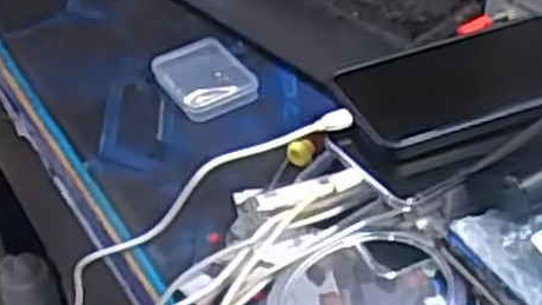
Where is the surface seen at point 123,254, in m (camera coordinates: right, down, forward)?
(-0.087, 0.060, 0.504)

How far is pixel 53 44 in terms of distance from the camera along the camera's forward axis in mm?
670

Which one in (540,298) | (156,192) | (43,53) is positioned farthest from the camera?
(43,53)

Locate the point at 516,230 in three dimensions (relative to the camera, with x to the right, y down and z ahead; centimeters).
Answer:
(12.1, 3.8, 43.7)

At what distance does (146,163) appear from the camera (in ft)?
1.830

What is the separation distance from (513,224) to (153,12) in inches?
14.09

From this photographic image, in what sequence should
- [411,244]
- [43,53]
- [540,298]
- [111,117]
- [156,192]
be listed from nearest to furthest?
[540,298]
[411,244]
[156,192]
[111,117]
[43,53]

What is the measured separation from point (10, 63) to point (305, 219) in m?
0.303

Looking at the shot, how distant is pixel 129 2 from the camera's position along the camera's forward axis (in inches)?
27.41

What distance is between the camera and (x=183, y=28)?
662mm

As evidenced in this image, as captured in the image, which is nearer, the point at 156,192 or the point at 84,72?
the point at 156,192

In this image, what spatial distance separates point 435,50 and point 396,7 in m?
0.097

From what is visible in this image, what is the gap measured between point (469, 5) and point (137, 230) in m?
0.285

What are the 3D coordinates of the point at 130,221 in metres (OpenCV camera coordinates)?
(-0.086, 0.042, 0.520)

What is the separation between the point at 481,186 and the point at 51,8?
41.0 cm

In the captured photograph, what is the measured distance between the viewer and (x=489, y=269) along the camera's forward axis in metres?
0.431

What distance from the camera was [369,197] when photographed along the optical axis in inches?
19.03

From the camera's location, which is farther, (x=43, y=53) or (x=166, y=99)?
(x=43, y=53)

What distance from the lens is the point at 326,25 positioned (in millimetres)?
651

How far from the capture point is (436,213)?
486 millimetres

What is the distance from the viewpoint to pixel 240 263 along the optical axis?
467 millimetres

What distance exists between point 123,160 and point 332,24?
19.5 cm

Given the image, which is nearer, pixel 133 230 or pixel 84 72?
pixel 133 230
